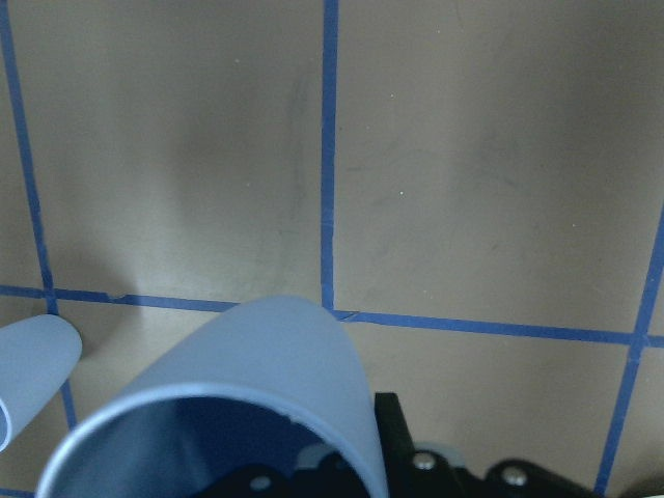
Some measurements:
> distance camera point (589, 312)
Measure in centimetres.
35.8 cm
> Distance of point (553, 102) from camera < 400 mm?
yes
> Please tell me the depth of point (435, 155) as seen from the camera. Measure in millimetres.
337 mm
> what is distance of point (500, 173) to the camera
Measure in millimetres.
335 mm
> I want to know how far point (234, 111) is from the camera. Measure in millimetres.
346 mm
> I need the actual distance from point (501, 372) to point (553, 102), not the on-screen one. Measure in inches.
8.2 in
